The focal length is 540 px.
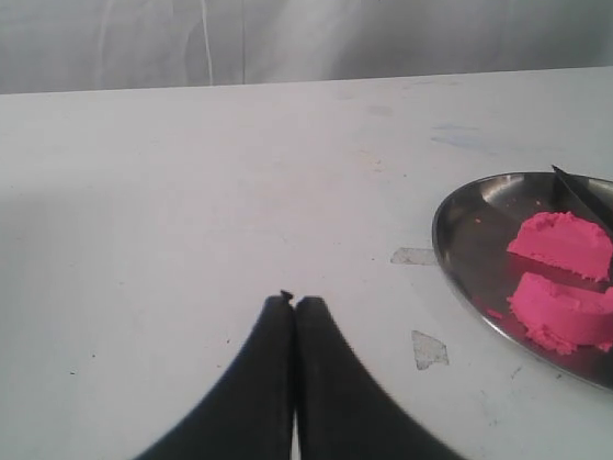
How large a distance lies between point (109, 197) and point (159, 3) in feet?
1.170

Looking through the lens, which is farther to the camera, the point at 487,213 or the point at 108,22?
the point at 108,22

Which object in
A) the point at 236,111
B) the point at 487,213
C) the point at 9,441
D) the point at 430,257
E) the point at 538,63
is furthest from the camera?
the point at 538,63

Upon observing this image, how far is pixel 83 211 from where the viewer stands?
455 millimetres

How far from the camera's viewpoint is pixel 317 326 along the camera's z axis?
101mm

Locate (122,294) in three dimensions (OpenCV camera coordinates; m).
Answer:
(-0.127, 0.044, 0.373)

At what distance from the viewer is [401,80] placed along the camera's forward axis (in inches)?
29.51

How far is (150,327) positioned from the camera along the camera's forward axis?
35.0cm

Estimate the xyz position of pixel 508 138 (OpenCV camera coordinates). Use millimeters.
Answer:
(227, -103, 613)

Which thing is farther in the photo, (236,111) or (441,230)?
(236,111)

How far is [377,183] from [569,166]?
0.210 metres

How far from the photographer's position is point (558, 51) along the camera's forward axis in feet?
2.826

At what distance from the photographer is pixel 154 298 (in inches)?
14.64

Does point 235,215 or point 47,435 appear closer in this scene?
point 47,435

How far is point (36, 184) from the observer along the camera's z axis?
48.7 cm

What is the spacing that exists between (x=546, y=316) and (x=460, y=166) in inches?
8.96

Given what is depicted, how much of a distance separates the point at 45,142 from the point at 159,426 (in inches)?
15.12

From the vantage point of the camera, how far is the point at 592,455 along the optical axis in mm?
298

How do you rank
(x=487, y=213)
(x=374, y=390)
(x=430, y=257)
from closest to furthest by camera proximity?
(x=374, y=390) < (x=430, y=257) < (x=487, y=213)

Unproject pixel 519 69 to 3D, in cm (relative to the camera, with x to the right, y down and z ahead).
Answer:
(33.9, -25.6, 86.5)

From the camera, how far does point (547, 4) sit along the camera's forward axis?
2.668ft

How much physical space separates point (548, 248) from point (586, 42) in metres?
0.602

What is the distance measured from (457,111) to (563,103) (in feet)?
0.486
